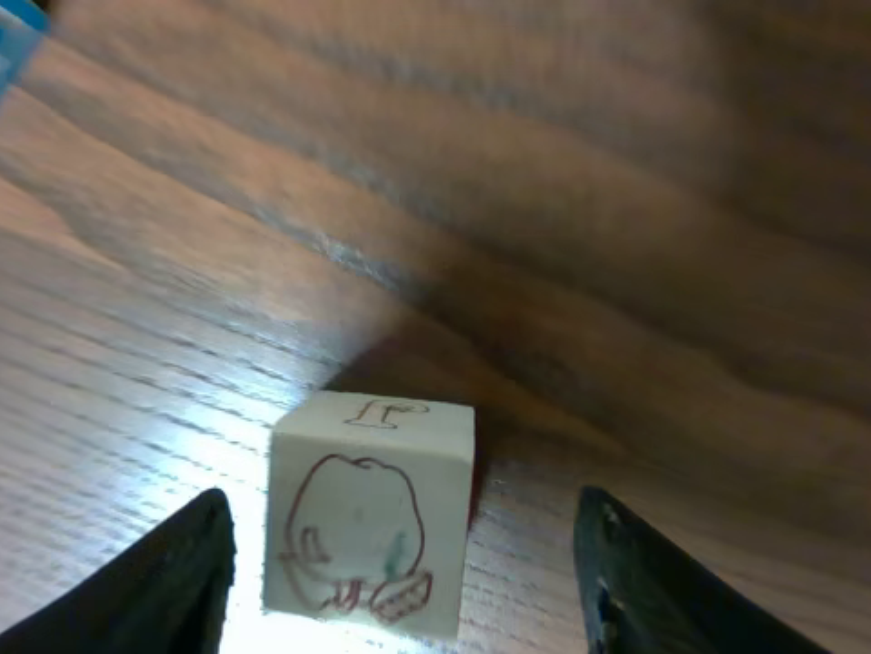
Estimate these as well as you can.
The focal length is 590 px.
### Is the breadth of the fruit drawing located at 352,547 smaller than 0.3 inches? (yes/no)
No

### Estimate depth: the fruit drawing located at 352,547. (in inches) Round it. Digits only.
3

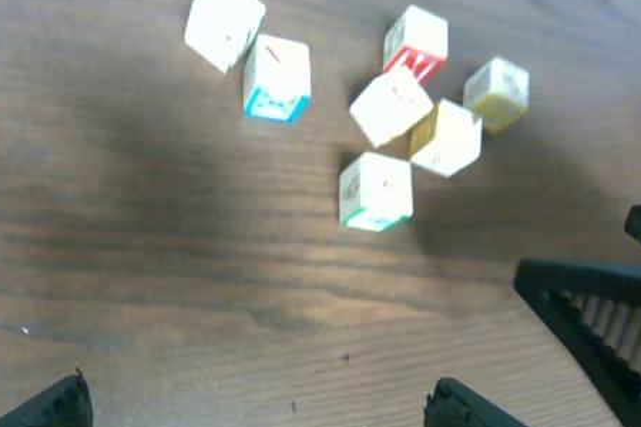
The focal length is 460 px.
### Is the breadth of the apple-marked block located at 376,180 smaller than 0.85 inches? (yes/no)
No

### Estimate depth: the apple-marked block located at 376,180. (in inches) Round it. Digits only.
10

